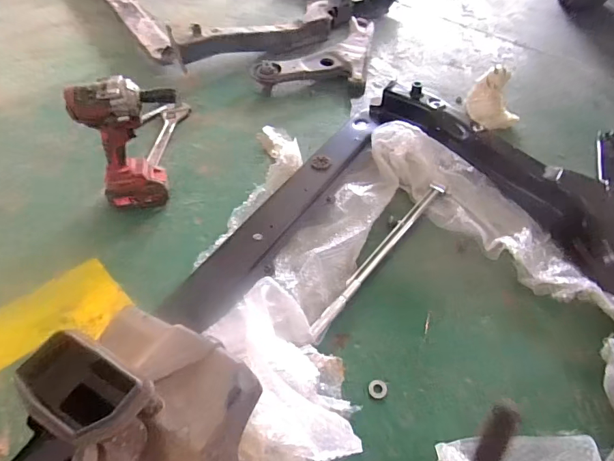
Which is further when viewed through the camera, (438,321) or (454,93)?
(454,93)

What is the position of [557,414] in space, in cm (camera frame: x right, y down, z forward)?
(38.9, 28.7, 60.3)

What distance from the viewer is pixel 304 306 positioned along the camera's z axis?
0.713 meters

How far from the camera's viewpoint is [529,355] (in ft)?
2.177

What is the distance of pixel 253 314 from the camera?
0.613 m

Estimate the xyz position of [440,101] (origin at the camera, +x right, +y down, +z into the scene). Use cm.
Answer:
(32.1, -31.0, 95.7)

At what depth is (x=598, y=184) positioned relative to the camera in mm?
820

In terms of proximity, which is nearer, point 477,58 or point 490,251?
point 490,251

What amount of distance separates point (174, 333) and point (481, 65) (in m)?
1.286

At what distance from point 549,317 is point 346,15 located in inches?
48.20

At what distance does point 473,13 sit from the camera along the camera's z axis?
161.0 cm

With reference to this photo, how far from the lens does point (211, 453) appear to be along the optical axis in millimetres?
356

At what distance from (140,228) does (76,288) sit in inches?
6.55

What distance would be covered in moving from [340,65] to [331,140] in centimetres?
35.9

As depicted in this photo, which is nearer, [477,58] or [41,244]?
[41,244]

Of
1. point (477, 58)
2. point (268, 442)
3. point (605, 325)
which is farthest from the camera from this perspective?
point (477, 58)

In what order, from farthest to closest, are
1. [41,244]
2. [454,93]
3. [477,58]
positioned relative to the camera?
1. [477,58]
2. [454,93]
3. [41,244]

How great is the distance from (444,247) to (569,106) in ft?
2.265

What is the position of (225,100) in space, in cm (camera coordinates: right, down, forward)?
(-23.5, -37.9, 122.4)

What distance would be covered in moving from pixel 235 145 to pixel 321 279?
50.7 cm

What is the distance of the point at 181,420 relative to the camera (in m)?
0.349

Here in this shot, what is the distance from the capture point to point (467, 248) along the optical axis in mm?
798

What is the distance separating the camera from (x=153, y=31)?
4.439 ft
